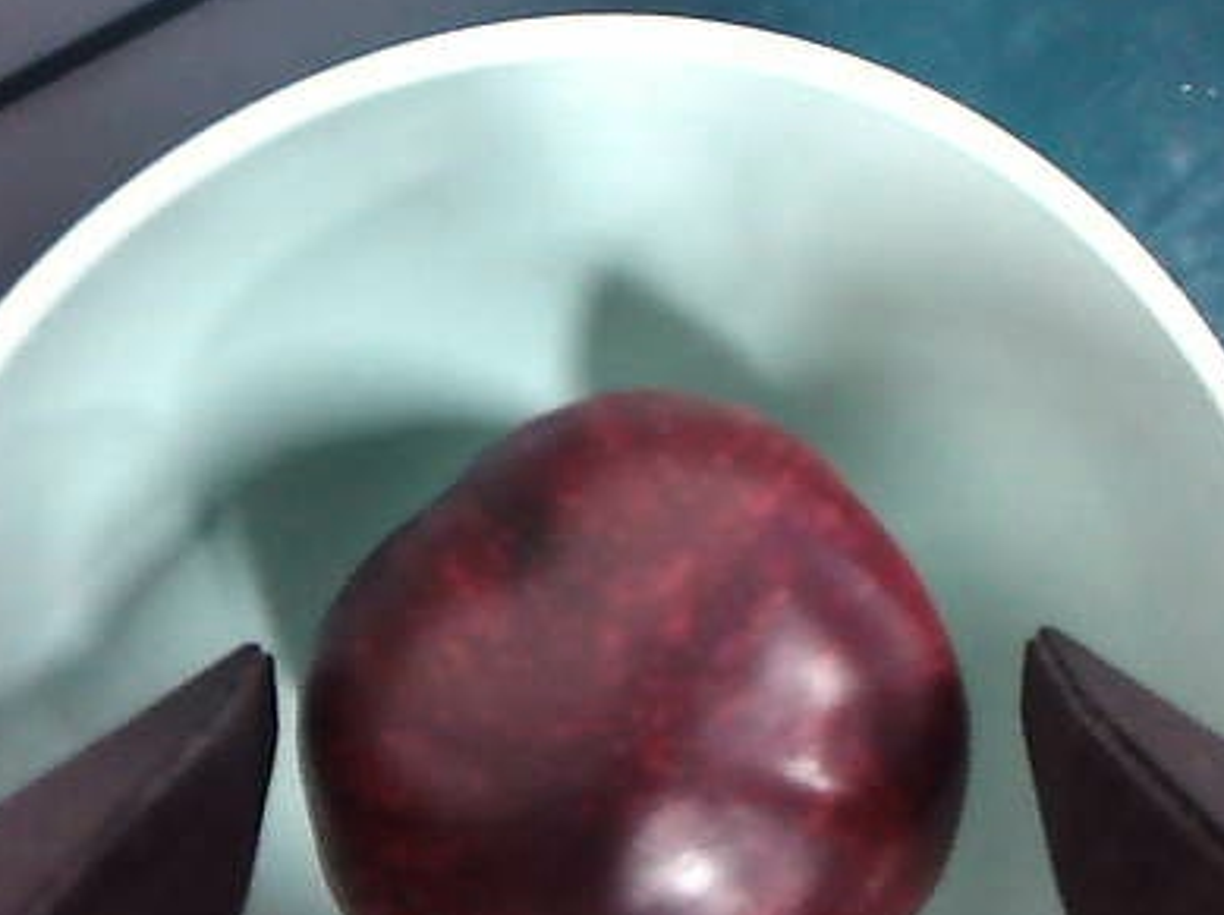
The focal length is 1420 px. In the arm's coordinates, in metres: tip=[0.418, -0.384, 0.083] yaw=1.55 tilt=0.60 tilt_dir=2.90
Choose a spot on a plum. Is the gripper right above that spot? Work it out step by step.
Plum: pixel (634, 731)
Spot straight below the gripper: (667, 678)
Offset right in the picture ≈ -0.005 m
Offset up in the picture ≈ -0.004 m
Picture right, in the arm's axes = (cos(yaw), sin(yaw)) = (cos(1.55), sin(1.55)) = (0.021, 1.000)
Picture up, in the arm's axes = (-sin(yaw), cos(yaw)) = (-1.000, 0.021)
Move = offset right × picture right + offset up × picture up = -0.005 × (0.021, 1.000) + (-0.004) × (-1.000, 0.021) = (0.004, -0.005) m
Target = tip + move = (0.418, -0.384) + (0.004, -0.005) = (0.422, -0.389) m
Length of the move = √(0.004² + (-0.005)²) = 0.006 m
Lined up (within 0.02 m)? 0.006 < 0.02, so yes
